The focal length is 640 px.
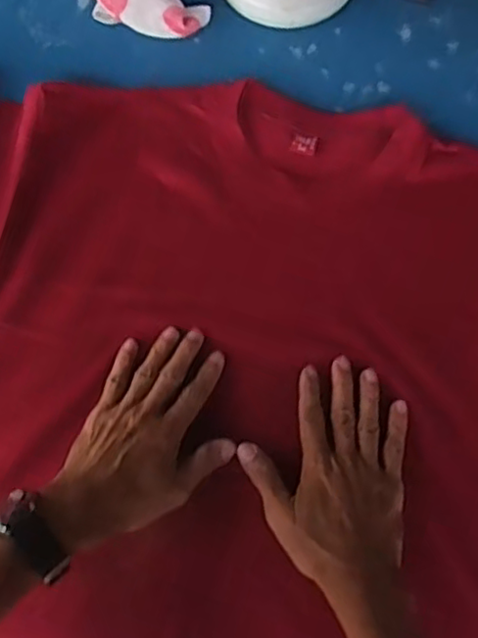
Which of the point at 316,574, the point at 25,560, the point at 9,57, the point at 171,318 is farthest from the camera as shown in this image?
the point at 9,57

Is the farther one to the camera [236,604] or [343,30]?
[343,30]

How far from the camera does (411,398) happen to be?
0.55 meters

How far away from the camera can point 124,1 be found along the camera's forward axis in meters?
0.67

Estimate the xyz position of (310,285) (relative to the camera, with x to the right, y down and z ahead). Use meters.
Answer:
(0.064, -0.029, 0.595)

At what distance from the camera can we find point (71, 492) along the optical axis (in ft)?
1.51

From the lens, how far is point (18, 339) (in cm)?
56.0

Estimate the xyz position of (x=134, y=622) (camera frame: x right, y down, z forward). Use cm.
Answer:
(-8.2, 23.8, 48.5)

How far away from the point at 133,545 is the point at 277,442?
5.76 inches

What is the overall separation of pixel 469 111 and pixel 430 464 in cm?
37.1

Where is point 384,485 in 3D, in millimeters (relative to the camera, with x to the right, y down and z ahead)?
(113, 131, 511)

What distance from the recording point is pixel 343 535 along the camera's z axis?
0.47 meters

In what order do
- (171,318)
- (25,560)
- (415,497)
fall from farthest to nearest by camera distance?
(171,318)
(415,497)
(25,560)

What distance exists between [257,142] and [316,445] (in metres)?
0.30

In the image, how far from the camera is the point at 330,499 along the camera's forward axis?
48.5 cm

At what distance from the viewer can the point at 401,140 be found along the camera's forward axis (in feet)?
2.14

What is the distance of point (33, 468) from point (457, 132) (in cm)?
52.2

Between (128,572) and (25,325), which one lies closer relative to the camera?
(128,572)

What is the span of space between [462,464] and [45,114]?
0.49 meters

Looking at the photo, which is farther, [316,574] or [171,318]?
[171,318]

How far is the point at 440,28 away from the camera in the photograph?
710 millimetres

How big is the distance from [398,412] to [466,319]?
0.344ft

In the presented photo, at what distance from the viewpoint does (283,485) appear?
1.672 feet
